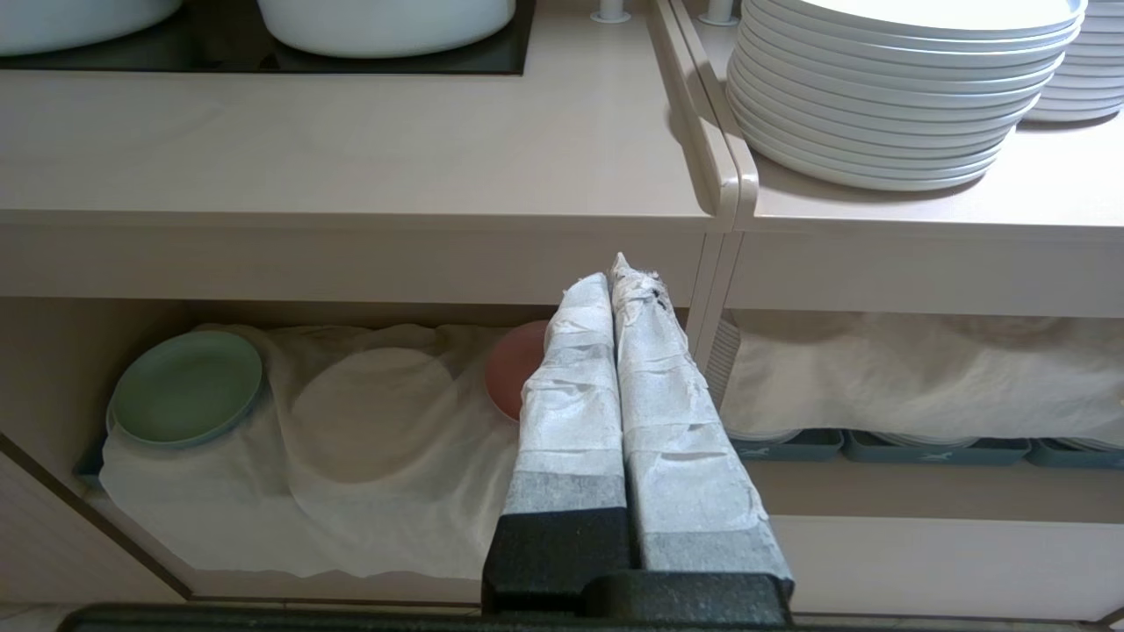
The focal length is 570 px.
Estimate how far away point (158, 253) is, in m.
0.459
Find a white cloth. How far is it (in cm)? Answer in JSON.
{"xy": [353, 484], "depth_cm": 73.0}
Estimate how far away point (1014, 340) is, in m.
0.685
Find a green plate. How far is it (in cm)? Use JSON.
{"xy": [189, 387], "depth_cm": 82.4}
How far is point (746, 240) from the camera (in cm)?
44.2
